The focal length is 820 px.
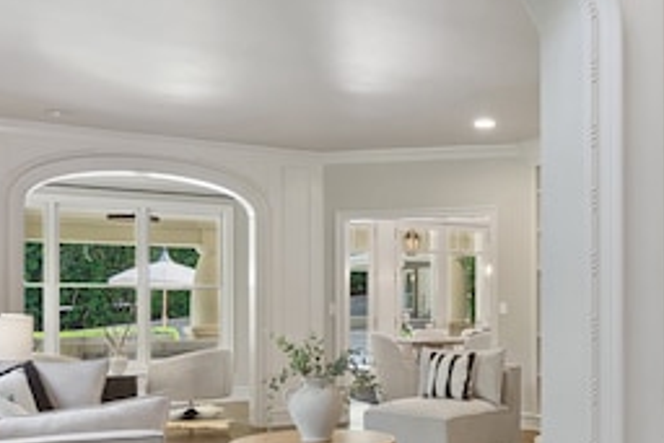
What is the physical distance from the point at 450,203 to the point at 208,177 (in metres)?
2.26

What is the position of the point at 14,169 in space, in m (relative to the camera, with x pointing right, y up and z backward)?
(-2.49, 0.38, -7.55)

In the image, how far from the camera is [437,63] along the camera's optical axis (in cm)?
513

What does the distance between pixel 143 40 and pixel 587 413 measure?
3.55 meters

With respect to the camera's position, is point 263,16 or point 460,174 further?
point 460,174

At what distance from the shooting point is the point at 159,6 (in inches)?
176

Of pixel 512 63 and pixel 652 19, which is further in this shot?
pixel 512 63

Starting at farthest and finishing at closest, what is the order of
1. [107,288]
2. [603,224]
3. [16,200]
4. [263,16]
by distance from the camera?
[107,288]
[16,200]
[263,16]
[603,224]

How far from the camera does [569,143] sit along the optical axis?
8.31ft

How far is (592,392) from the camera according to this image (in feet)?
7.76

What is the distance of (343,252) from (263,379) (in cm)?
147

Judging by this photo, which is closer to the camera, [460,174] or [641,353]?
[641,353]

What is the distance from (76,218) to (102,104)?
3.11 m

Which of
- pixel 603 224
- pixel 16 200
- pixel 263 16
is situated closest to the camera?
pixel 603 224

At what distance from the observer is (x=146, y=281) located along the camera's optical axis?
9599 mm

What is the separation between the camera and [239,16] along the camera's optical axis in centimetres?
455

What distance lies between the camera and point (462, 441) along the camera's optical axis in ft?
17.9

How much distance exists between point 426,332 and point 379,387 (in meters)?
3.57

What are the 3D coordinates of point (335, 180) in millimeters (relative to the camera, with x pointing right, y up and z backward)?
(93, 397, -8497)

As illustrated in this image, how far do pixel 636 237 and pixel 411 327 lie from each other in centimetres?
796

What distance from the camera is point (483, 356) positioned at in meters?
6.00

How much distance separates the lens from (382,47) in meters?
4.89

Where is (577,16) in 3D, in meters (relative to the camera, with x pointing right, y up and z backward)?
(0.77, 0.64, -2.52)
